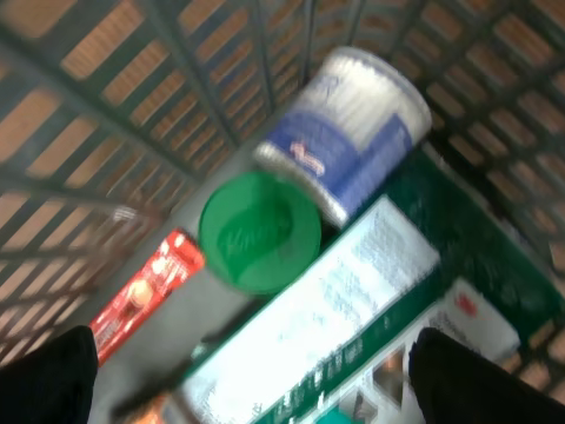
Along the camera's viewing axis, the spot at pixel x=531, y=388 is 6.9 centimeters out.
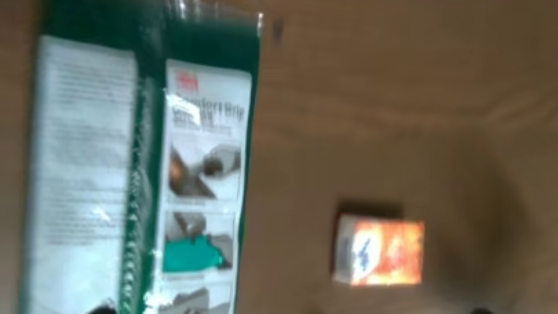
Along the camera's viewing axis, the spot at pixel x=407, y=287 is 41.1 centimeters out.
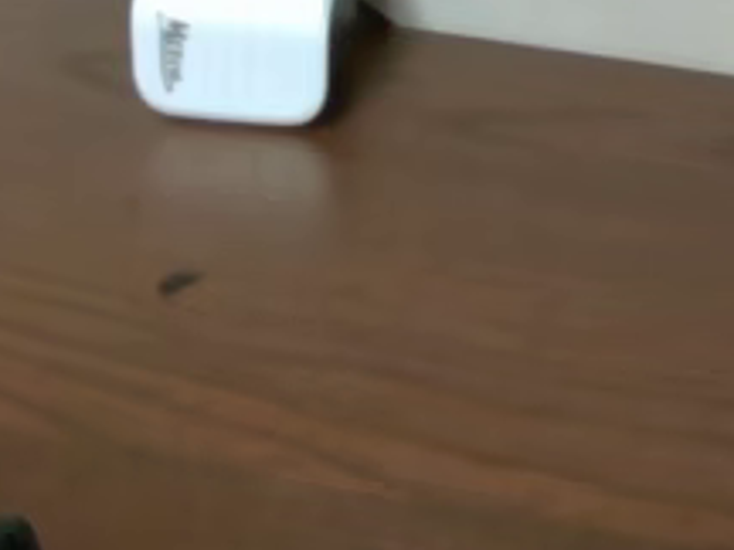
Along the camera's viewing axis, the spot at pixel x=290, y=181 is 48.3 centimeters out.
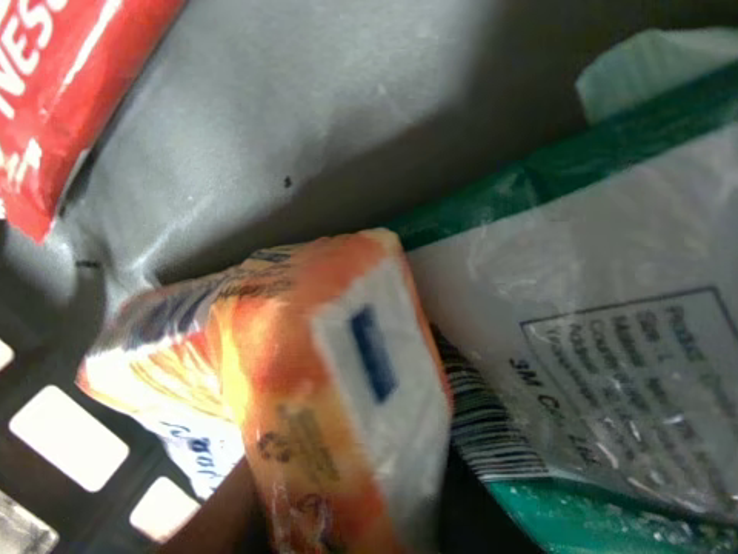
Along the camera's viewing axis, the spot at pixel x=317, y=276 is 6.4 centimeters out.
